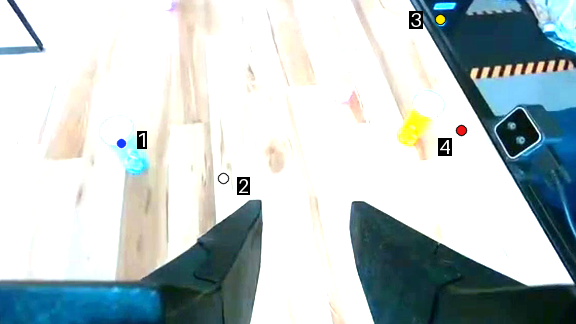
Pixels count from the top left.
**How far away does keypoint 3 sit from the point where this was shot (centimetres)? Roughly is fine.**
72 cm.

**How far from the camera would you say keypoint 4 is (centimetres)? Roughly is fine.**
39 cm.

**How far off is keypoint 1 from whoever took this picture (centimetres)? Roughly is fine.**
28 cm.

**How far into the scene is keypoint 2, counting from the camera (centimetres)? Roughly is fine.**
34 cm.

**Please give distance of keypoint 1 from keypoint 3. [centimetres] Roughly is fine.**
71 cm.

